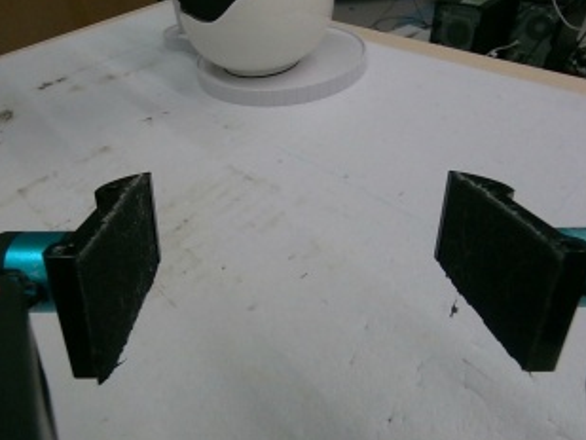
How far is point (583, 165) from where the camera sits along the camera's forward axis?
269mm

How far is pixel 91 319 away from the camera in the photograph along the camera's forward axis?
7.3 cm

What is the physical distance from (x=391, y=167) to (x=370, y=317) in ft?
0.393

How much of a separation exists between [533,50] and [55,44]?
151.7cm

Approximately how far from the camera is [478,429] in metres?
0.159

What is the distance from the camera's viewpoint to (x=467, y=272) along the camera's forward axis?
0.101 meters

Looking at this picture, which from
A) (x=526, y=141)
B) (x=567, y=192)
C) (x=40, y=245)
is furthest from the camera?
(x=526, y=141)

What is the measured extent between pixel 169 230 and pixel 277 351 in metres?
0.107

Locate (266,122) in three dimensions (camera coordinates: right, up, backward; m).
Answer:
(-0.022, 0.080, -0.335)

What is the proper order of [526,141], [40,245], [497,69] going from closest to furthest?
[40,245] < [526,141] < [497,69]

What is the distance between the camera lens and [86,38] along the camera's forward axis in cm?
52.8

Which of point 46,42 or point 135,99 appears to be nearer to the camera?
point 135,99

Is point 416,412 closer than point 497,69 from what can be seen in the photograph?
Yes

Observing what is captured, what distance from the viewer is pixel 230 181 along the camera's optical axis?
0.920 feet

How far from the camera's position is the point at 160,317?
203 millimetres

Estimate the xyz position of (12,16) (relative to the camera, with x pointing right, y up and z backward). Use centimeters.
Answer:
(-106.6, 77.6, -148.6)

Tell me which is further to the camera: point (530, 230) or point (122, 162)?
point (122, 162)

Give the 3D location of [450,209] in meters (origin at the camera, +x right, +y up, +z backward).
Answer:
(0.040, 0.003, -0.108)

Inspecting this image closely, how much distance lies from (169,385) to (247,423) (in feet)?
0.128

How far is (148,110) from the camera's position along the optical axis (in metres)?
0.365

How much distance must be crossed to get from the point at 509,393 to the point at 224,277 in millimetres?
138

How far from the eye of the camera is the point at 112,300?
0.268ft

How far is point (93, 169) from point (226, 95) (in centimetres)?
13.2
